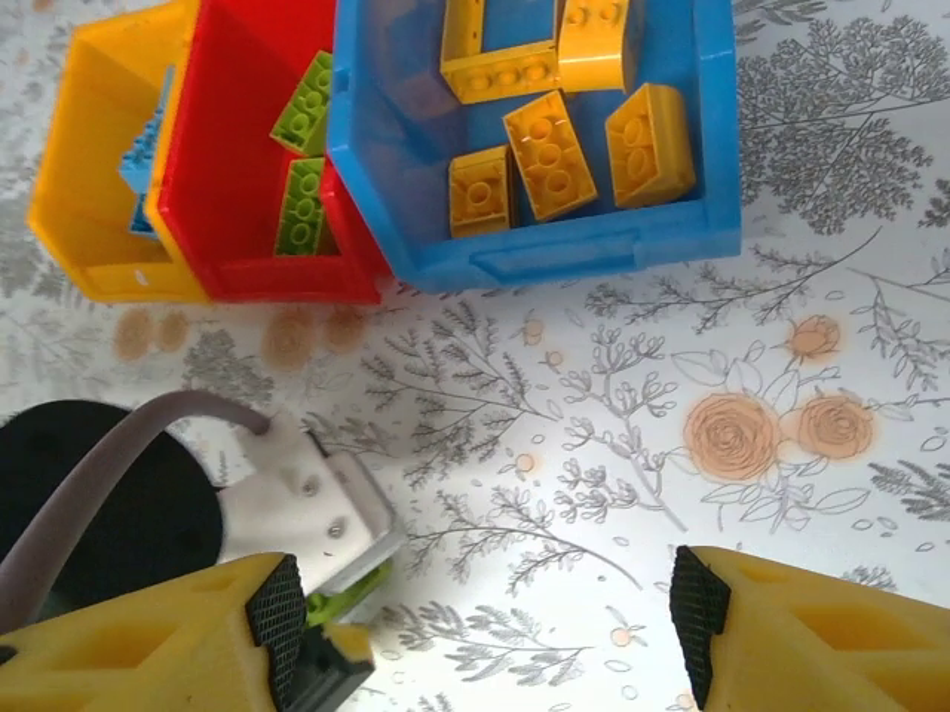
Which side of centre would the yellow-orange bin located at (89, 224) appear on in a copy of this photo wrongly mirrored left-to-right once, left or right?
Answer: right
To centre the red bin located at (267, 276) by trimming the frame, which side should I trim, left or right?
Answer: right
Bucketing x into two bins where bin 0 is the right half, which does the part of the red bin located at (267, 276) fall in, column 1 or column 0?
Answer: column 1
Which side of the photo is the yellow-orange bin located at (89, 224) not on, right or left?
Answer: right
